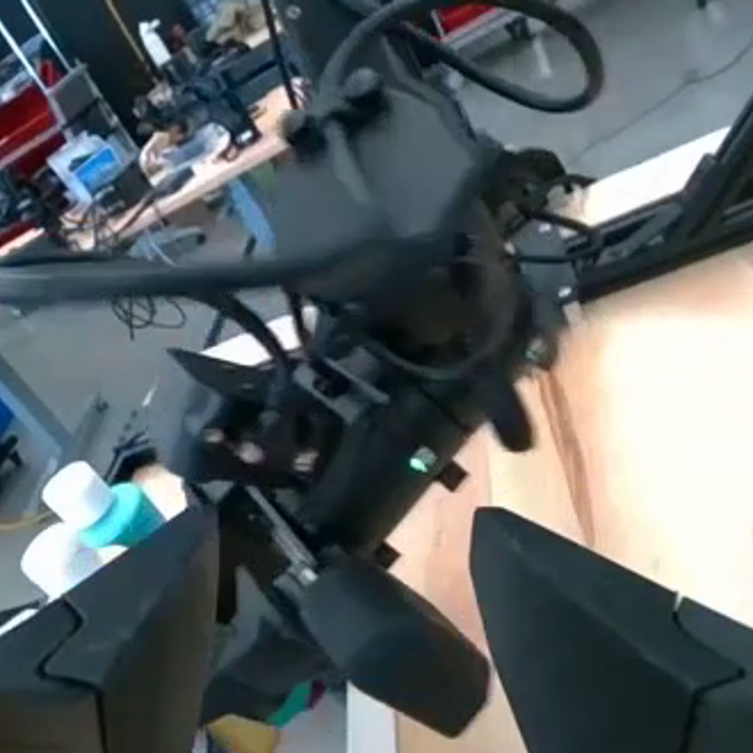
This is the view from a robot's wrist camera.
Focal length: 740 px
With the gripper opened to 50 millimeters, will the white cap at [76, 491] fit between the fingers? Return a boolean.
True
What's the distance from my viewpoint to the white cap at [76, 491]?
Roughly 359 millimeters
